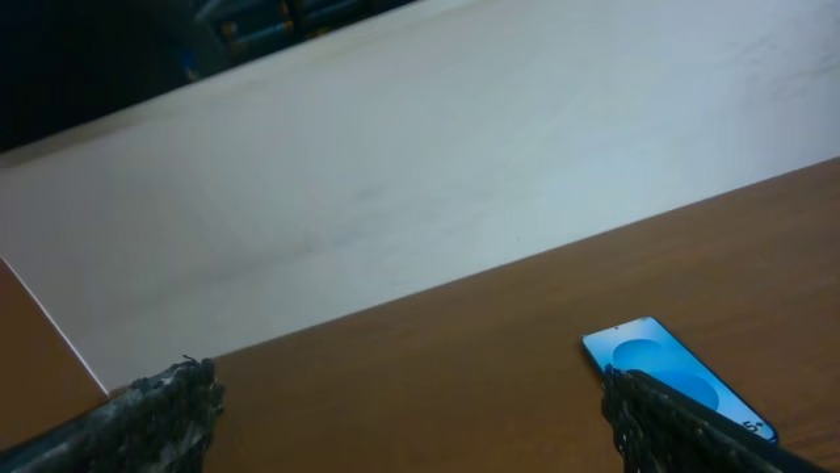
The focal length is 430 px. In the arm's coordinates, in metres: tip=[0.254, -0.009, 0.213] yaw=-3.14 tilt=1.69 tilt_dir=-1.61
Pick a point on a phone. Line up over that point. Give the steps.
Phone: at (637, 346)
Where the gripper would land: below the picture
Offset right in the picture ≈ 0.136 m
Offset up in the picture ≈ 0.257 m
Picture right, in the arm's axes = (cos(yaw), sin(yaw)) = (cos(-3.14), sin(-3.14)) = (-1.000, -0.002)
Picture up, in the arm's axes = (-sin(yaw), cos(yaw)) = (0.002, -1.000)
Move = offset right × picture right + offset up × picture up = 0.136 × (-1.000, -0.002) + 0.257 × (0.002, -1.000) = (-0.135, -0.257) m
Target = tip + move = (0.254, -0.009) + (-0.135, -0.257) = (0.119, -0.266) m
Distance to move = √((-0.135)² + (-0.257)²) = 0.290 m
Lined up before the move (within 0.02 m)? 0.290 ≥ 0.02, so no
